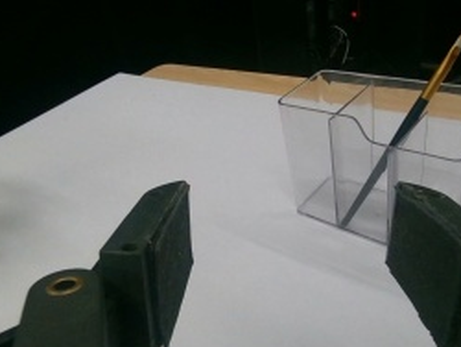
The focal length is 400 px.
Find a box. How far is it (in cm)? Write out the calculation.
Location: (342, 109)
Edge pixels: (372, 239), (391, 78)
Apparent span = sqrt((391 - 372)^2 + (239 - 78)^2) = 162 px
Physical span: about 11.5 cm
Distance = focal length * physical span / apparent span = 400 * 11.5 / 162 = 28.4 cm
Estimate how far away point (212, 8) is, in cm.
154.7
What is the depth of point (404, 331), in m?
0.24
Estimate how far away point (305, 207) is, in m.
0.33
